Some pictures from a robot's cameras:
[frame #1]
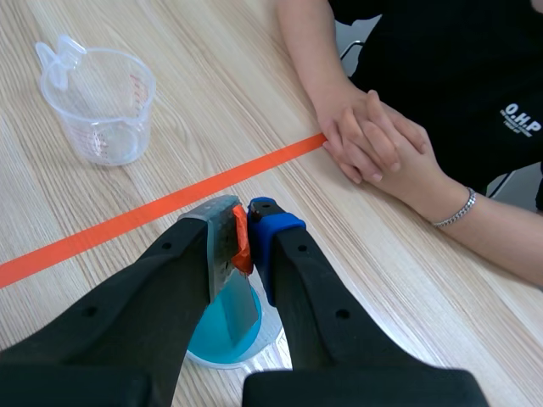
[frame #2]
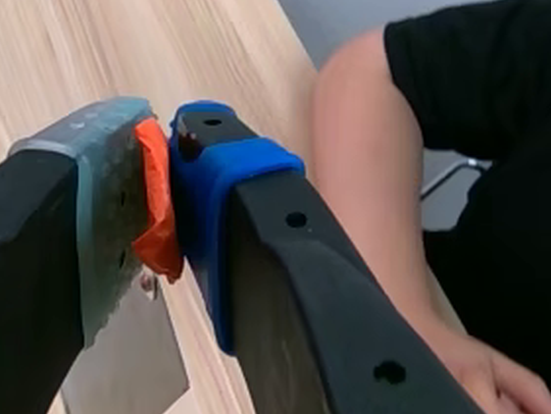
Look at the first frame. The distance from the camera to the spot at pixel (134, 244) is 32.2 centimeters.
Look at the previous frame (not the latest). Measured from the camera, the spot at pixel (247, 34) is 53.7 centimeters away.
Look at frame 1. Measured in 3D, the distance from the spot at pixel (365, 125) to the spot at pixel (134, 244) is 29.2 centimeters.
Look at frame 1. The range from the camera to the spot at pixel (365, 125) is 40.4 centimeters.
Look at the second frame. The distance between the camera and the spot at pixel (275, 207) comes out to 9.5 centimeters.
